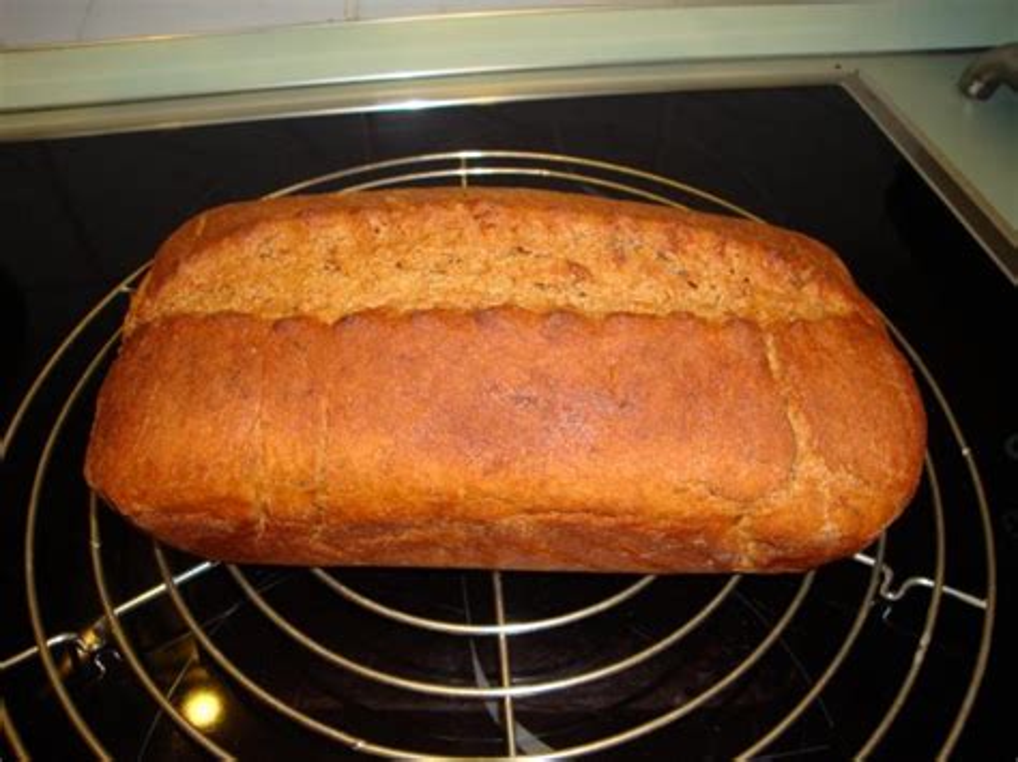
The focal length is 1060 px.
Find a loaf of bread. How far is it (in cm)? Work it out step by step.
Location: (505, 389)
Opposite edges: (112, 376), (918, 402)
Span in the image = sqrt((918 - 112)^2 + (402 - 376)^2) = 806 px
True span: about 28.0 cm
Depth = focal length * true span / span in the image = 1060 * 28.0 / 806 = 36.8 cm
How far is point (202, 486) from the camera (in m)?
0.357
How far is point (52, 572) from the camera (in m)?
0.400
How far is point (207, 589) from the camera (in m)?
0.409
